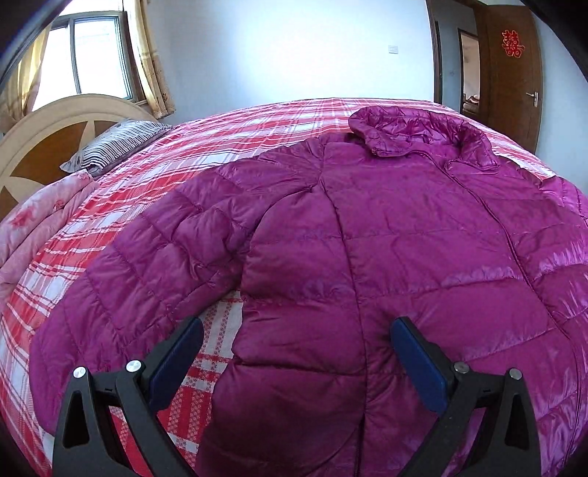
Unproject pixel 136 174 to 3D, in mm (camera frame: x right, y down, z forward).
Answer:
(-418, -203, 458)

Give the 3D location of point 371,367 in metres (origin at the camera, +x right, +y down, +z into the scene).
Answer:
(0.034, 0.053, 0.090)

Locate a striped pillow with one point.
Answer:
(110,147)

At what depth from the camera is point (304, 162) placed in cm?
25.0

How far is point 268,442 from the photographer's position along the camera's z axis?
6.8cm

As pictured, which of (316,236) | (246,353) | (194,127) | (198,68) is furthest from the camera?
(198,68)

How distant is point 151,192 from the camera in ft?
1.127

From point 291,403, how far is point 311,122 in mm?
584

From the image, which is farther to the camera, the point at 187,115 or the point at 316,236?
the point at 187,115

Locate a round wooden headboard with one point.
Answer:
[48, 128]

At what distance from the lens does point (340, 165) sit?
0.238 m

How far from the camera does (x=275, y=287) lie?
13.0 cm

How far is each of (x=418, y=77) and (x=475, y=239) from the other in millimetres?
2351

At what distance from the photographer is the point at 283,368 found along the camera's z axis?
92 millimetres

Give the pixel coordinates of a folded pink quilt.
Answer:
[33, 228]

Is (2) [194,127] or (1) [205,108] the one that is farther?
(1) [205,108]

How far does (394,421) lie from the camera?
0.231 ft

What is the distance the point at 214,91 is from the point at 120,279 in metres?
2.236

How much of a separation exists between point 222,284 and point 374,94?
222.0 cm

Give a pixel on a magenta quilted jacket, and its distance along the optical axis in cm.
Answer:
(404, 239), 14.0 cm

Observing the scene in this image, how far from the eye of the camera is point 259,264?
142 mm

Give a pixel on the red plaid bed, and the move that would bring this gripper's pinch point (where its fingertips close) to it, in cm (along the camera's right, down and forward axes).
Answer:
[221,147], offset (-16.8, -26.8, 31.7)
